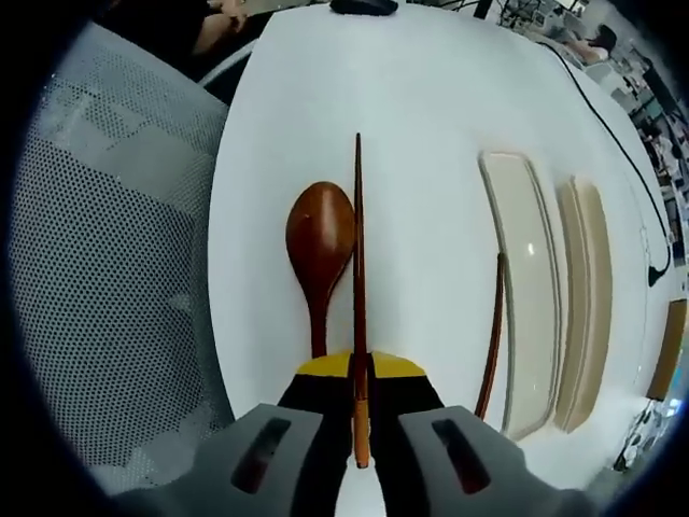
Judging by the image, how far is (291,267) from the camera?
13.0 cm

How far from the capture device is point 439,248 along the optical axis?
131mm

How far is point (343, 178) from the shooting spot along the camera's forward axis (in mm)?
140

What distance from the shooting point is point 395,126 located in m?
0.147

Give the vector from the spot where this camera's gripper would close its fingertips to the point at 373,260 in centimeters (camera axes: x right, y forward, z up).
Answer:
(-0.1, 0.3, 5.0)

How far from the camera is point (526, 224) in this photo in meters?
0.133

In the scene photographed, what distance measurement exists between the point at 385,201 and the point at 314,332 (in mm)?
88

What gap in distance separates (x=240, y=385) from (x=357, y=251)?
118 millimetres

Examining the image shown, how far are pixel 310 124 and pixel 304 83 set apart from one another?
0.057 m

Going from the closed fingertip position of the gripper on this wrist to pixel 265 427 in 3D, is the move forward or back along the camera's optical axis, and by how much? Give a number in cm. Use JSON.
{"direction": "back", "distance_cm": 7.9}

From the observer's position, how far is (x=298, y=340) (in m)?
0.123

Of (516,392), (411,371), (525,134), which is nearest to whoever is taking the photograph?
(411,371)

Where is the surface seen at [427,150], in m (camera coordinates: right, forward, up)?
(0.051, 0.144, 0.072)

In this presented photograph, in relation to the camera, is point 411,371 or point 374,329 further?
point 374,329

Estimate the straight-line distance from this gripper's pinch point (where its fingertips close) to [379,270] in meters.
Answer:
0.044

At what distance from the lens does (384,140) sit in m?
0.145

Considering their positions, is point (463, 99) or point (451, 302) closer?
point (451, 302)

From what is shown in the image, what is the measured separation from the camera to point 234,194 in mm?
139

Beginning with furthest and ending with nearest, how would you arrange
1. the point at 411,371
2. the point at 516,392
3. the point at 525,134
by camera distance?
the point at 525,134, the point at 516,392, the point at 411,371

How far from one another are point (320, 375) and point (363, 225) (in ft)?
0.281

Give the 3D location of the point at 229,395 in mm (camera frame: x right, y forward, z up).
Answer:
(-86, 115, -99)

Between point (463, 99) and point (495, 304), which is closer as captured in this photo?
point (495, 304)

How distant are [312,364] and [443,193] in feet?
0.413

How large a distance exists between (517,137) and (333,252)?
7.55 inches

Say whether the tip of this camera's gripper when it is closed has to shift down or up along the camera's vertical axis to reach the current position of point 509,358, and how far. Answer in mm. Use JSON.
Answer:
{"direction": "down", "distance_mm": 18}

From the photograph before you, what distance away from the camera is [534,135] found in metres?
0.150

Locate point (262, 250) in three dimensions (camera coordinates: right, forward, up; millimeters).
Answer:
(-57, 132, 1)
